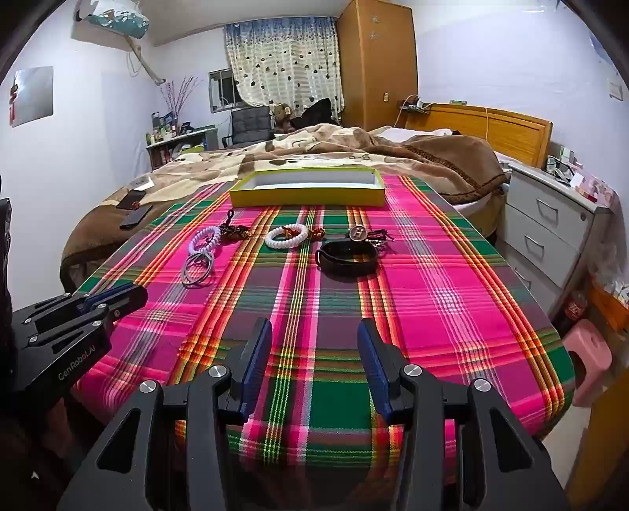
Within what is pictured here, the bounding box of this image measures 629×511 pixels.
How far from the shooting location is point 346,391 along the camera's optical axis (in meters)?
0.141

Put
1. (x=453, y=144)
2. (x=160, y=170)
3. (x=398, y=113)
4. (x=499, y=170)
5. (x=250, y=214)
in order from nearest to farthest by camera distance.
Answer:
(x=250, y=214)
(x=499, y=170)
(x=453, y=144)
(x=160, y=170)
(x=398, y=113)

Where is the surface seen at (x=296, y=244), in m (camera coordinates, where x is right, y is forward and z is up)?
(-0.020, 0.292, 0.024)

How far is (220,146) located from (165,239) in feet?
8.309

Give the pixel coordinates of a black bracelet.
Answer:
(347, 258)

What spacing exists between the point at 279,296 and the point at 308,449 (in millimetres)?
140

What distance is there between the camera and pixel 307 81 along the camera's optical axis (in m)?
2.210

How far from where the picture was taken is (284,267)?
0.263 m

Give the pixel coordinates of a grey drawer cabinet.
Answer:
(550, 228)

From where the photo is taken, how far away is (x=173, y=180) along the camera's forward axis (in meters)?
0.879

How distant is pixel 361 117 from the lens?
6.335 ft

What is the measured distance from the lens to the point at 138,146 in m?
1.778

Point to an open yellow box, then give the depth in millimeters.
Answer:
(307, 196), 405 millimeters

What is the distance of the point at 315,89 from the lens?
7.485 ft

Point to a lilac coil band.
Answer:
(204,238)

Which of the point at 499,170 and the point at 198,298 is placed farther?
the point at 499,170

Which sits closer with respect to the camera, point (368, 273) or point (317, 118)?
point (368, 273)

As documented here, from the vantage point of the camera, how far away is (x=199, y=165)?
1.075 meters

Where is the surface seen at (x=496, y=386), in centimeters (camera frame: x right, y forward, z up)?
(13.5, 12.2, -9.0)

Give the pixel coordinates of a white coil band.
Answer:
(285, 236)

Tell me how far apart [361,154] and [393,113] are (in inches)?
48.03

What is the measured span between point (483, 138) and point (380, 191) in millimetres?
1305

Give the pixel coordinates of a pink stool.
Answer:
(589, 354)
